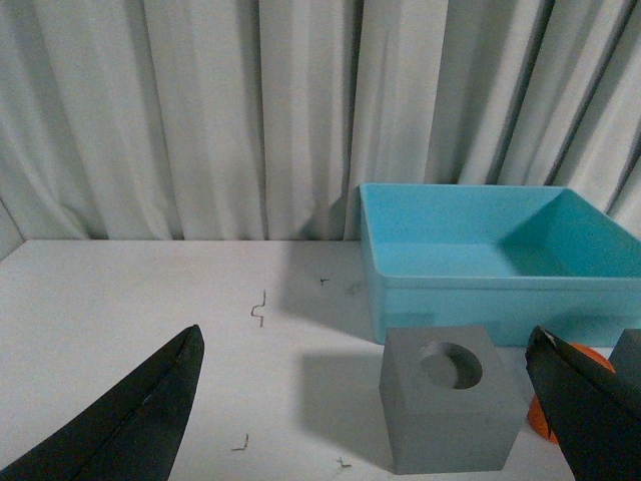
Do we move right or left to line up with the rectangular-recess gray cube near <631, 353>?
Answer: right
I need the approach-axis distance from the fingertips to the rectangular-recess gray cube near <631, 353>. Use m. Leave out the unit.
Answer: 0.187
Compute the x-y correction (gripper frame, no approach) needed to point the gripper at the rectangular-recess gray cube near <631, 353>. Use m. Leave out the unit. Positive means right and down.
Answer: (0.276, 0.196)
